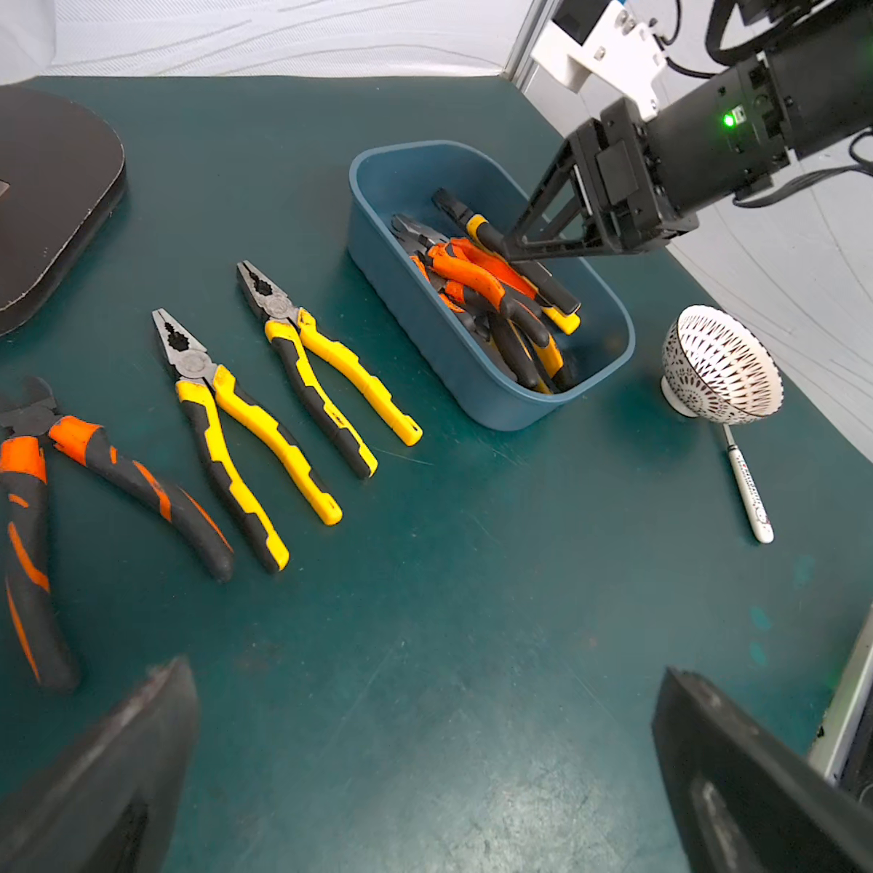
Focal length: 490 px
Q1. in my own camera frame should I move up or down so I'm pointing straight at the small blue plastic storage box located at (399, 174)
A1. Up.

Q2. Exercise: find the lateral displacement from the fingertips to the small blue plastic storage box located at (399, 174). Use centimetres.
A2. Should be 2.3 centimeters to the left.

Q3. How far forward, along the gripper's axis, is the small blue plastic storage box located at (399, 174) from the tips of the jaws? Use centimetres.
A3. The small blue plastic storage box located at (399, 174): 40.1 centimeters.

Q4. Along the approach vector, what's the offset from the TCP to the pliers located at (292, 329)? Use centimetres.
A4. The pliers located at (292, 329): 26.6 centimeters.

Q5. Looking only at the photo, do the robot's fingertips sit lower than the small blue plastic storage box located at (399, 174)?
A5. Yes.

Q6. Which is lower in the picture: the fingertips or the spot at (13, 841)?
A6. The spot at (13, 841) is lower in the picture.

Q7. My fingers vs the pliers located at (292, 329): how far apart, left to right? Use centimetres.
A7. Close to 9.3 centimeters to the left.

